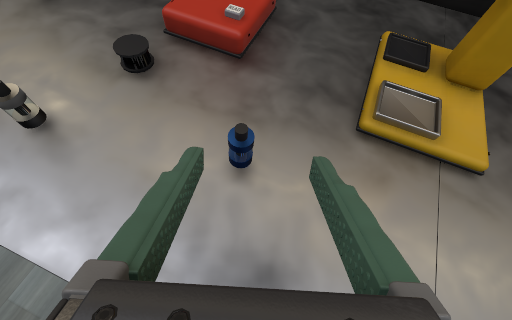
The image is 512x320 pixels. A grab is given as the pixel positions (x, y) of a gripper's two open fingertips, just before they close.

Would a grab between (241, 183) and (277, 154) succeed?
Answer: No

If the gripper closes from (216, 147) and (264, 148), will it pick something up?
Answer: Yes

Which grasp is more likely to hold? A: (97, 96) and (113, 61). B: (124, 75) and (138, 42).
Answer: B

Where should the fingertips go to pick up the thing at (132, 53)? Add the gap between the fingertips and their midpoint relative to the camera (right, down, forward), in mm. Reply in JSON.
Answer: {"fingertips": [[110, 64], [161, 52]], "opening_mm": 64, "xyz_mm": [-154, -131, 318]}

